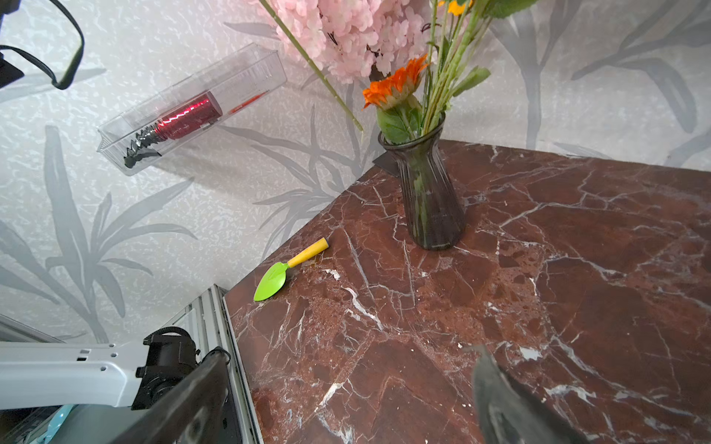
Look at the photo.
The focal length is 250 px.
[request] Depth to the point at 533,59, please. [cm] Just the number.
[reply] 46.1
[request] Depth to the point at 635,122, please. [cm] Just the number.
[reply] 40.6
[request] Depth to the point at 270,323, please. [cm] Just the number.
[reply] 51.2
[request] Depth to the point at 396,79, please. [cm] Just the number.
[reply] 31.8
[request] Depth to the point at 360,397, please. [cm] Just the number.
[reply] 34.8
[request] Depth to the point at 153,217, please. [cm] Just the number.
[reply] 57.2
